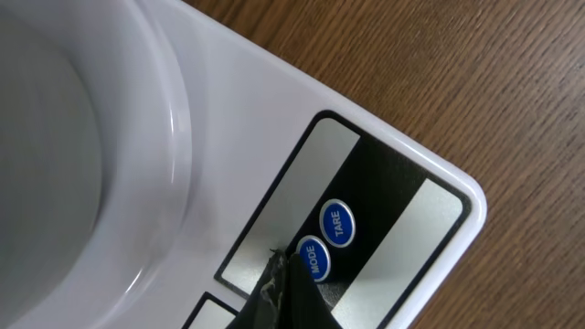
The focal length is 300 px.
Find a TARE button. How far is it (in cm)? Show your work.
Position in the image: (335, 216)
Endpoints: (337, 199), (337, 247)
Span in pixels = 247 - 199 = 48 px
Real span ≈ 1.5 cm
Distance from the camera = focal length * real span / span in pixels = 300 * 1.5 / 48 = 9.4 cm
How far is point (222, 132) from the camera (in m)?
0.097
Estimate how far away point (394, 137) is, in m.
0.090
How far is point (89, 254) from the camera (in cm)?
8.9
